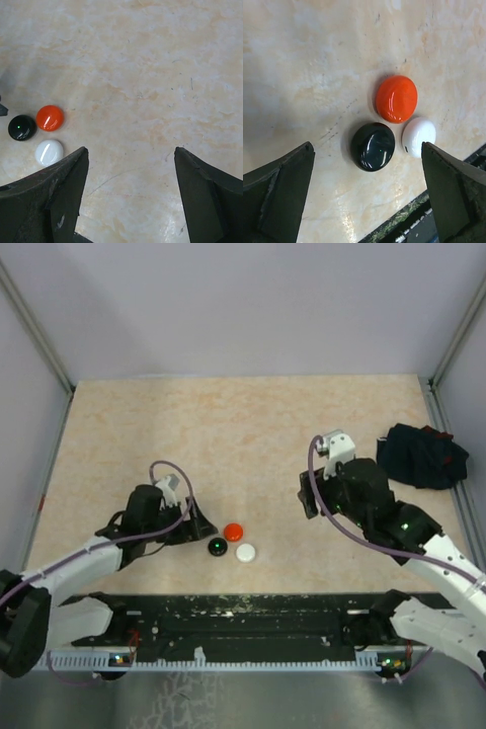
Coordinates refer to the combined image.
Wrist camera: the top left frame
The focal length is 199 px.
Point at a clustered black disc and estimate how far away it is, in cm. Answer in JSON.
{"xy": [23, 127], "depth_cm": 35.1}
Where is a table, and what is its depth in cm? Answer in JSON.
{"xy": [188, 61], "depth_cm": 38.7}
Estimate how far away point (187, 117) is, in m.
0.366
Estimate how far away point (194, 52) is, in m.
0.391
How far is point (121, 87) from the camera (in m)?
0.382
